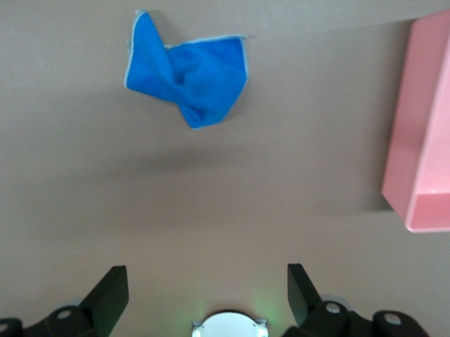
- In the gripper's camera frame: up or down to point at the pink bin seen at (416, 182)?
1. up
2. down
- 1
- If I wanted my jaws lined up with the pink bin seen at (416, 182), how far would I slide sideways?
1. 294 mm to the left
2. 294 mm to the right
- 2
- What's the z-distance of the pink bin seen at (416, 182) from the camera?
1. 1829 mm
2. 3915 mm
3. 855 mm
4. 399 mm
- 4
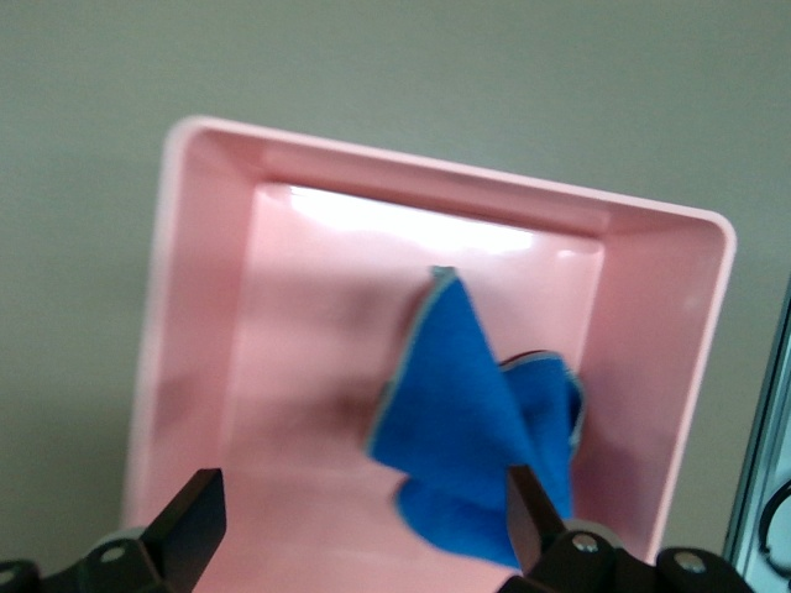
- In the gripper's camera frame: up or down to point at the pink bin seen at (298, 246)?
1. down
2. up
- 2
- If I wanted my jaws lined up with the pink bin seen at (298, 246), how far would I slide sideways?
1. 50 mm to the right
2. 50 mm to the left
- 2
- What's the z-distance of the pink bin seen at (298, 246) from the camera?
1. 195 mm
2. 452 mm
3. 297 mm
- 3
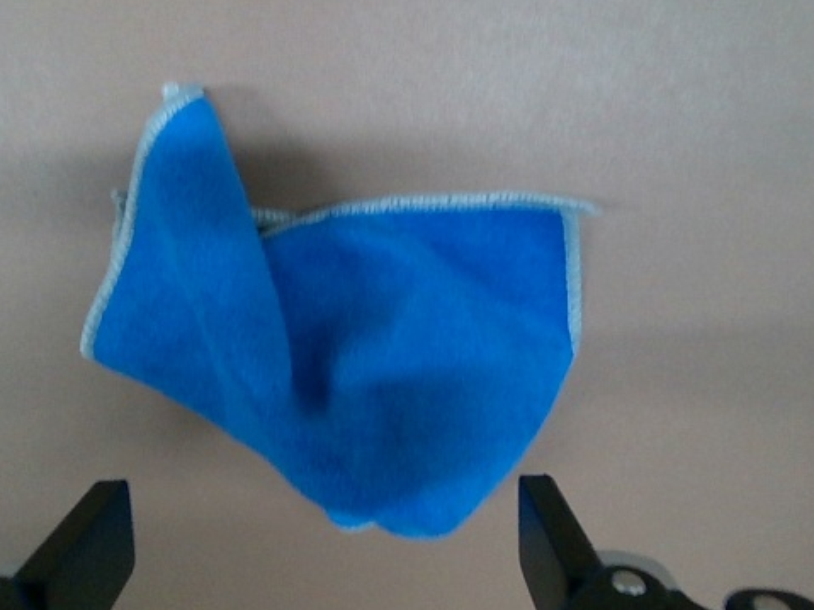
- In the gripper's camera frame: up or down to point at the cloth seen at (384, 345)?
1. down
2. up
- 2
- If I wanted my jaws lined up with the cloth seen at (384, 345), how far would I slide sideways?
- 16 mm to the right
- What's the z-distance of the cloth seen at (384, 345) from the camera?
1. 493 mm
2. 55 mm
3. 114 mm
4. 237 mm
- 4
